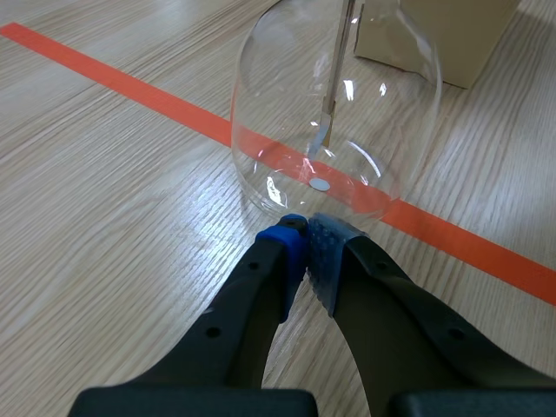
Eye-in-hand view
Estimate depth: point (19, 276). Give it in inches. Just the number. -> 6.3
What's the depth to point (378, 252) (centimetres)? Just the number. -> 9.7
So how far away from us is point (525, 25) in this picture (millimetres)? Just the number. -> 323
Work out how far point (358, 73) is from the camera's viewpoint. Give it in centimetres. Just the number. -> 26.9
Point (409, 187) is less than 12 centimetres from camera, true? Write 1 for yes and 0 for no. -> 0
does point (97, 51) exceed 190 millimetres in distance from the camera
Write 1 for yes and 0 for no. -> 1
